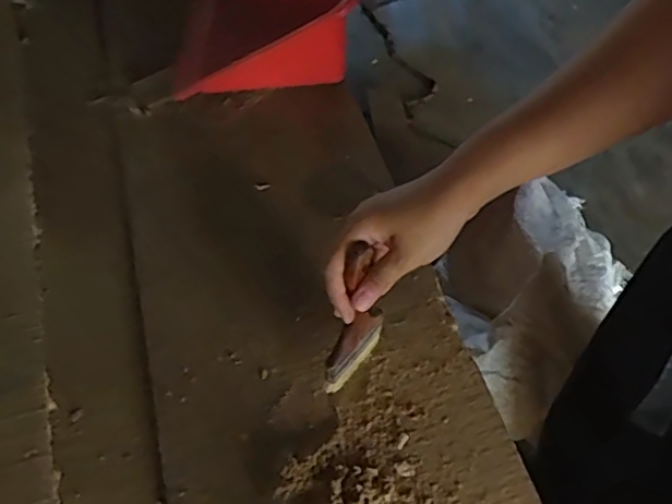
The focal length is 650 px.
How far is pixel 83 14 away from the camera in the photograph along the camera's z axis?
948 mm

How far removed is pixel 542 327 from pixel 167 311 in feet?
1.51

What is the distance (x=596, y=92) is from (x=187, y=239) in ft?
1.49

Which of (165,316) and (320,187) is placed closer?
(165,316)

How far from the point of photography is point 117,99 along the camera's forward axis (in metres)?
0.83

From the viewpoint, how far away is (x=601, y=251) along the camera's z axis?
2.932ft

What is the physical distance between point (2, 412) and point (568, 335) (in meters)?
0.65

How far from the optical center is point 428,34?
5.922 ft

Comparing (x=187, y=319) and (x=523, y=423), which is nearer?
(x=187, y=319)

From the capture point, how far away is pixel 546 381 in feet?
2.78

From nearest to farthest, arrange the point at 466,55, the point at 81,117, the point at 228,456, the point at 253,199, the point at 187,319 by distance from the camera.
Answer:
the point at 228,456 → the point at 187,319 → the point at 253,199 → the point at 81,117 → the point at 466,55

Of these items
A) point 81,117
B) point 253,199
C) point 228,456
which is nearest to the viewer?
point 228,456

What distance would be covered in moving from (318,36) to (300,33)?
0.02 metres

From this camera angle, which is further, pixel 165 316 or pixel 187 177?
pixel 187 177

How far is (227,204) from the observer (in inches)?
28.75

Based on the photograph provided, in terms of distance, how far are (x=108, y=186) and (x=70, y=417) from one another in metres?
0.28

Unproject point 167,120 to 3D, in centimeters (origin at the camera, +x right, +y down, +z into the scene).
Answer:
(-21.2, -16.5, 81.0)

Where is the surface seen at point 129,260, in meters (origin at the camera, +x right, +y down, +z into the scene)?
(-0.227, 0.009, 0.707)

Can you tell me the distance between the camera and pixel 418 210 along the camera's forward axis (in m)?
0.45

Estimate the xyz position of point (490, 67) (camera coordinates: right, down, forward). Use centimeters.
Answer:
(42.0, -50.3, 175.6)

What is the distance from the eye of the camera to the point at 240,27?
90.7 cm

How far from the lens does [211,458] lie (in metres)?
0.58

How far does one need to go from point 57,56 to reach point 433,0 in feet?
4.09
